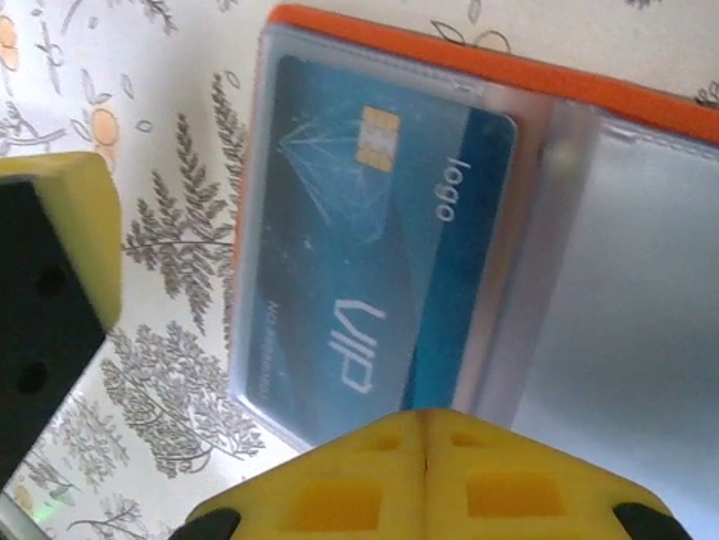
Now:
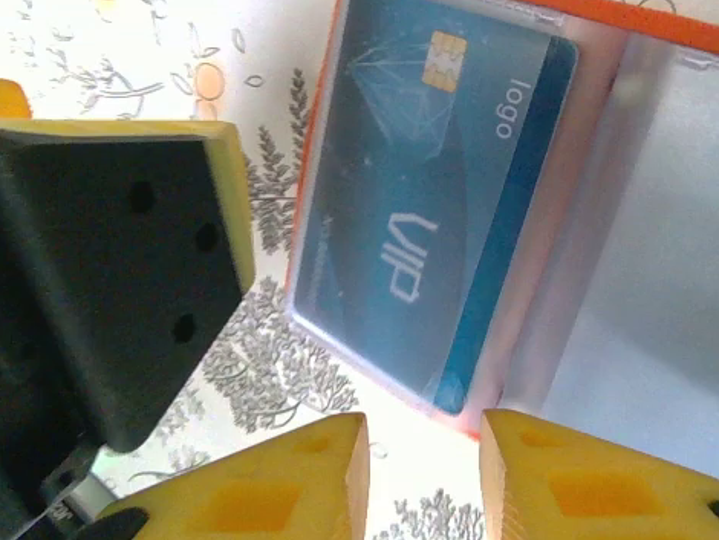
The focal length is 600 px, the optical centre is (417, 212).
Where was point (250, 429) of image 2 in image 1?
[170, 474]
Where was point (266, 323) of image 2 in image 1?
[176, 367]
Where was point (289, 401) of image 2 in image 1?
[203, 446]
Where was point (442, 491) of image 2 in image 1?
hidden
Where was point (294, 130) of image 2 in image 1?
[183, 174]
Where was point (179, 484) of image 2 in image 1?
on the gripper
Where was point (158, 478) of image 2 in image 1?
[93, 526]
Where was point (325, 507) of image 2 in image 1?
on the gripper
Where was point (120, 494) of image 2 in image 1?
out of view
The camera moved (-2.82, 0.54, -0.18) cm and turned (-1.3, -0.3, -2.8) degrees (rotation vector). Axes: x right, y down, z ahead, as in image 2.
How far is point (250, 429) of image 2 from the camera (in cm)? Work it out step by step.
Match in image 1: (170, 474)
Lens distortion: small
Corrected for the turn = (170, 474) rotated by (1.3, 0.3, 2.8) degrees = (164, 445)
Parallax in x = 164 − 250 = -86 px
Pixels from centre = 164 − 417 = -253 px
Depth = (focal length × move right − pixels from centre × move ahead) / parallax = (600 × (-2.82) − (-253) × (-0.18)) / (-86) = (-1692 − 45.54) / (-86) = -1737.54 / (-86) = 20.2 cm
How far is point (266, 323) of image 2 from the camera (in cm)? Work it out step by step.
Match in image 1: (176, 367)
Lens distortion: small
Corrected for the turn = (176, 367) rotated by (1.3, 0.3, 2.8) degrees = (174, 340)
Parallax in x = 174 − 266 = -92 px
Pixels from centre = 174 − 417 = -243 px
Depth = (focal length × move right − pixels from centre × move ahead) / parallax = (600 × (-2.82) − (-243) × (-0.18)) / (-92) = (-1692 − 43.74) / (-92) = -1735.74 / (-92) = 18.9 cm
